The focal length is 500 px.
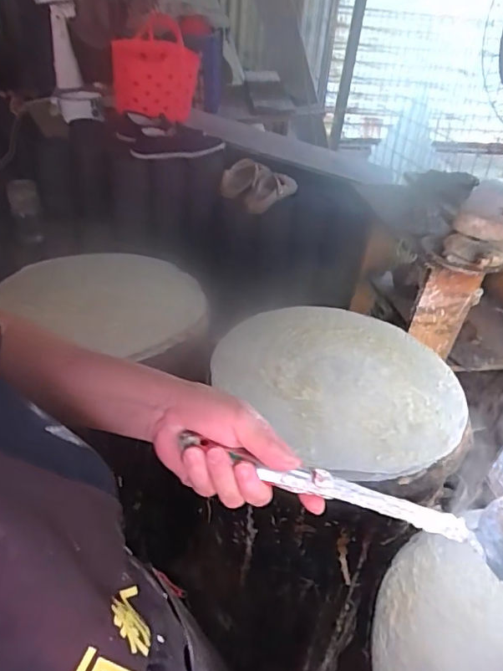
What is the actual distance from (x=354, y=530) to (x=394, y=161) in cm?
160.8

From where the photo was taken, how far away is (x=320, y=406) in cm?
69.3

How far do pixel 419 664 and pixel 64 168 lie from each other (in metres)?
1.406

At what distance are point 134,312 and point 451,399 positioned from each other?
544 millimetres

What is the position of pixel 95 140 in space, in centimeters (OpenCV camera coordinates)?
(-43.3, -54.0, 137.6)

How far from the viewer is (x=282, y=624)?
2.770 feet

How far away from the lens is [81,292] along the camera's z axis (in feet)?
3.044

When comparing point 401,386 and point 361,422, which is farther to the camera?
point 401,386

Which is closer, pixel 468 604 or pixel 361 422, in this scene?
pixel 468 604

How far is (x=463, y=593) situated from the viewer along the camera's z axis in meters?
0.503

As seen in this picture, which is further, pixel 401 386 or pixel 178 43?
pixel 178 43

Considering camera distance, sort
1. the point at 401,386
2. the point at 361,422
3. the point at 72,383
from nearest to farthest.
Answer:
the point at 72,383, the point at 361,422, the point at 401,386

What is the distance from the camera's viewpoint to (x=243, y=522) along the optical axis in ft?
2.370

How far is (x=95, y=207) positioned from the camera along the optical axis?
1.384 metres

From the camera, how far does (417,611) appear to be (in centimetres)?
48.6

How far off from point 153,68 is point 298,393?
1073 millimetres

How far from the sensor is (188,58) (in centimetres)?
141.5

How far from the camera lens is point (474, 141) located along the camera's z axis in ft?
6.701

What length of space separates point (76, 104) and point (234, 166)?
1.946ft

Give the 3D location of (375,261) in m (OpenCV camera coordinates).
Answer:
(0.338, -0.202, 1.352)

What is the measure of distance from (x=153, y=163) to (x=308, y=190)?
0.436m

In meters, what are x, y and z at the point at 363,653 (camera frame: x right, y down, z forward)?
(0.104, 0.293, 0.465)

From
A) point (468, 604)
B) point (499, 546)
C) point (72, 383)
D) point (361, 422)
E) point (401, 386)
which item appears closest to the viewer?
point (72, 383)
